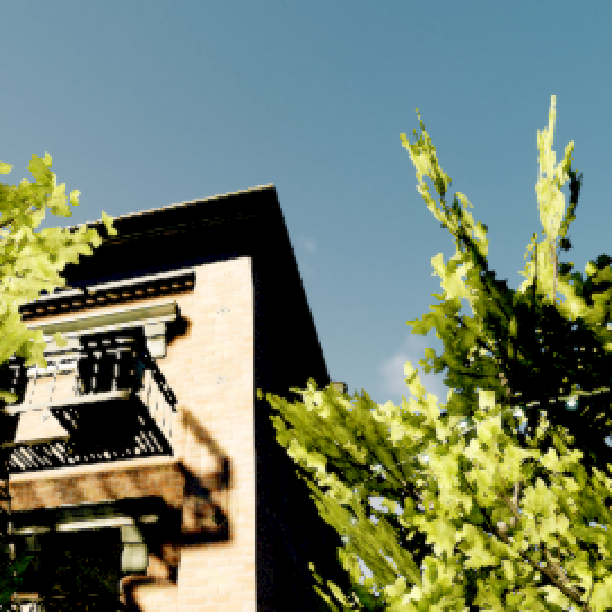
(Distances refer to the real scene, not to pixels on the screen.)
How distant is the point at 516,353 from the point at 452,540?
1.83 meters

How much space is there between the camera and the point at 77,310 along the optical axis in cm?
1076

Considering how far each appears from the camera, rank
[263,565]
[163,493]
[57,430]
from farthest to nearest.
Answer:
1. [57,430]
2. [163,493]
3. [263,565]

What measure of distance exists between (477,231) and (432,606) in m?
3.09

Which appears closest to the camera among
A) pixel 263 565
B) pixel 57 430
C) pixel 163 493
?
pixel 263 565

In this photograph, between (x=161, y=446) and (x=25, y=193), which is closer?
(x=25, y=193)

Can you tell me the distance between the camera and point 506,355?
639 cm

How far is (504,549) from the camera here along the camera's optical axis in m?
5.50

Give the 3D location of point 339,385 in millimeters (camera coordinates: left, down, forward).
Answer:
(-585, 1629, 15008)

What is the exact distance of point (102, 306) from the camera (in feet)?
35.2

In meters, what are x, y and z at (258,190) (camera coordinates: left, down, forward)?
(0.77, -1.69, 10.69)

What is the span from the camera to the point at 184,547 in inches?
304

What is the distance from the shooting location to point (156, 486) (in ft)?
28.0

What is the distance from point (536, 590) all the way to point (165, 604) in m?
4.04

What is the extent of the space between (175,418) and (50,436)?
176cm

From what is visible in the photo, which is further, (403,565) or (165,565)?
(165,565)

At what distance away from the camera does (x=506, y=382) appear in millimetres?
6500

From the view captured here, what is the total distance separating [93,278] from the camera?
1111cm

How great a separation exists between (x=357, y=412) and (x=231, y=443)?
2305 millimetres

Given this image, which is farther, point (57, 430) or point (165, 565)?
point (57, 430)

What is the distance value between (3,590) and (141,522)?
3559 millimetres

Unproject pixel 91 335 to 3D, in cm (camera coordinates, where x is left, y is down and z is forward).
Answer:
(316, 44, 1015)

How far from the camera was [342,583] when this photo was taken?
16670mm
